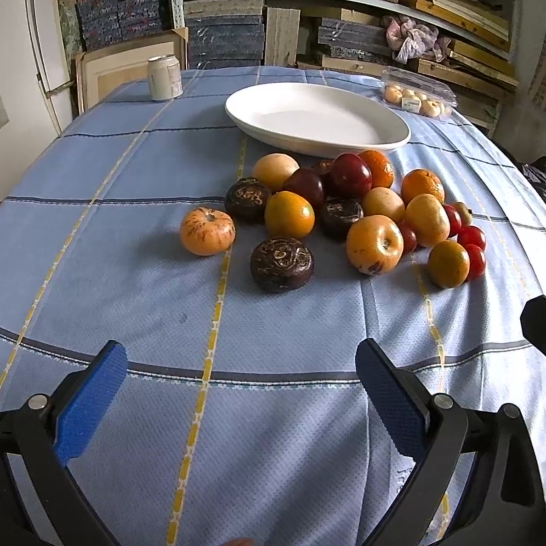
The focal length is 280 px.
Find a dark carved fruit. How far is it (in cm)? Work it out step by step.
Pixel: (281, 265)
Opposite edges: (250, 266), (314, 266)
Apparent span = 314 - 250 = 64 px
True span ≈ 4.3 cm
Distance = focal length × true span / apparent span = 280 × 4.3 / 64 = 18.8 cm
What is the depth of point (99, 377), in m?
0.08
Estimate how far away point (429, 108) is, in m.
0.43
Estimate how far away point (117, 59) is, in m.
1.06
